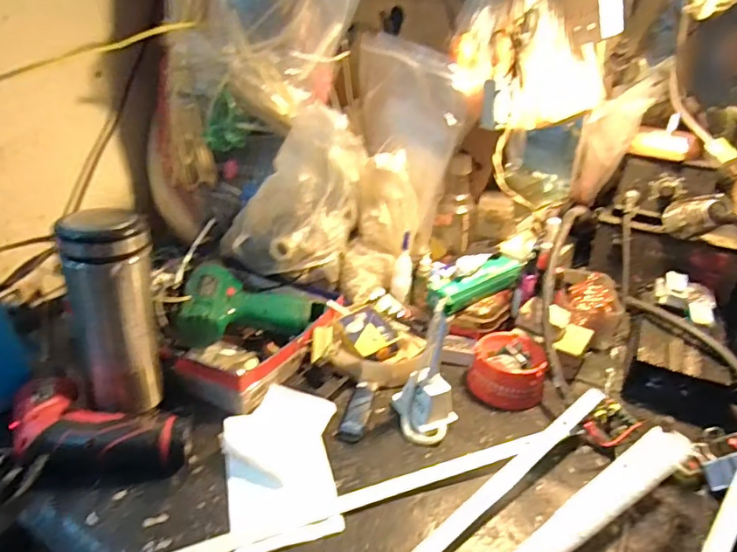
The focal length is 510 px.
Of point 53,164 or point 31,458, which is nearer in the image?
point 31,458

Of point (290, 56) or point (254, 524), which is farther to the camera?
point (290, 56)

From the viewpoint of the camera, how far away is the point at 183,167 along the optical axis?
2.373 feet

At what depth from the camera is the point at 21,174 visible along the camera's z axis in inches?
23.87

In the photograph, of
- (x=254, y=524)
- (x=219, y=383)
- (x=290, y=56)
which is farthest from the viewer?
(x=290, y=56)

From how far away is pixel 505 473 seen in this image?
449 millimetres

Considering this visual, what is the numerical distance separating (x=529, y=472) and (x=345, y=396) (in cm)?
20.0

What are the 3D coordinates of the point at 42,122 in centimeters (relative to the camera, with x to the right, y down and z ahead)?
(-37.8, -17.9, 61.6)

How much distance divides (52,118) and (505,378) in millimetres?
608

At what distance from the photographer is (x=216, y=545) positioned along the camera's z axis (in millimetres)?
399

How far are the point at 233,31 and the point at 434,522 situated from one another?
1.938 feet

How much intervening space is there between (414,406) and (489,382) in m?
0.096

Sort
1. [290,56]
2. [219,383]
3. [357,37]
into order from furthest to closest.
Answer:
[357,37], [290,56], [219,383]

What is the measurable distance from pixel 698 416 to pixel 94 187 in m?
0.821

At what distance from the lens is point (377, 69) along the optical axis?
0.701 metres

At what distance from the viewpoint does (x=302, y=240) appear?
25.11 inches

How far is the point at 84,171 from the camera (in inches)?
26.58

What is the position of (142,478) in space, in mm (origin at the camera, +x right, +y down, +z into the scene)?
(-193, 173, 447)

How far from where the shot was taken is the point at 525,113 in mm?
657

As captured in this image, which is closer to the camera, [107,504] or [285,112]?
[107,504]

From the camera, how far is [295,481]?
1.462 ft

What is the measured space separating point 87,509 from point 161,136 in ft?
1.612

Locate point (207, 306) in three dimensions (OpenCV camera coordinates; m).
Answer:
(-0.168, 0.032, 0.545)
